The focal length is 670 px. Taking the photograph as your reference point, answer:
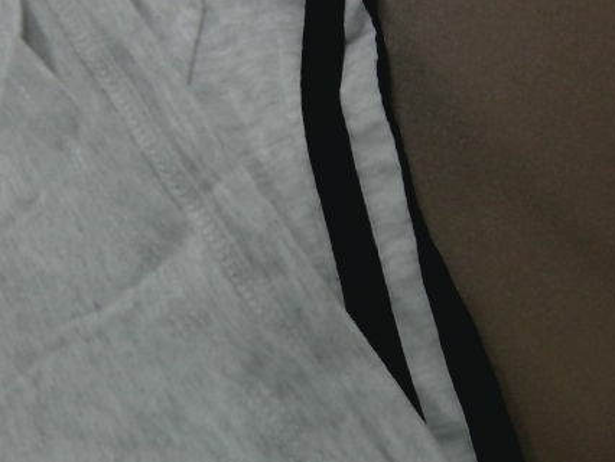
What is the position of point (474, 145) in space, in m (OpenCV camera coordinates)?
(0.043, -0.022, 0.176)

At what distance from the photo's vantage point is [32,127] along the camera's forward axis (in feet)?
0.663

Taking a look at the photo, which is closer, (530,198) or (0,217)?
(530,198)

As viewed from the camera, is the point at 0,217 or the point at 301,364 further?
the point at 0,217

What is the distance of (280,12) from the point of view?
0.192 meters

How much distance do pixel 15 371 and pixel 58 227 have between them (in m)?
0.043

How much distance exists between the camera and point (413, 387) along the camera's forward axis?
166 mm

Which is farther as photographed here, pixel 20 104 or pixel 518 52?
pixel 20 104

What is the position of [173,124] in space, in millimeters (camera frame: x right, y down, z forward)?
(-38, -30, 191)

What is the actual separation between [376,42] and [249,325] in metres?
0.084

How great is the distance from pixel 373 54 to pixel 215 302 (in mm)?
79

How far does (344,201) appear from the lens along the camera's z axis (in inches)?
6.99

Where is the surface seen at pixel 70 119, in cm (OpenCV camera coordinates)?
(-7.1, -3.3, 20.0)

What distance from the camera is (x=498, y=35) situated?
0.589 ft

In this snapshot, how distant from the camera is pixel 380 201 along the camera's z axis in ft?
0.575

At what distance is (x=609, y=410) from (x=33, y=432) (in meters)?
0.151

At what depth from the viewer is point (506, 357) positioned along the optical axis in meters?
0.164

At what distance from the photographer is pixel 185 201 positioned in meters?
0.187

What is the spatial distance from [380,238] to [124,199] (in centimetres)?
7.4

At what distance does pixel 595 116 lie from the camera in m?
0.171

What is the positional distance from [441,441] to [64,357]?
4.15 inches
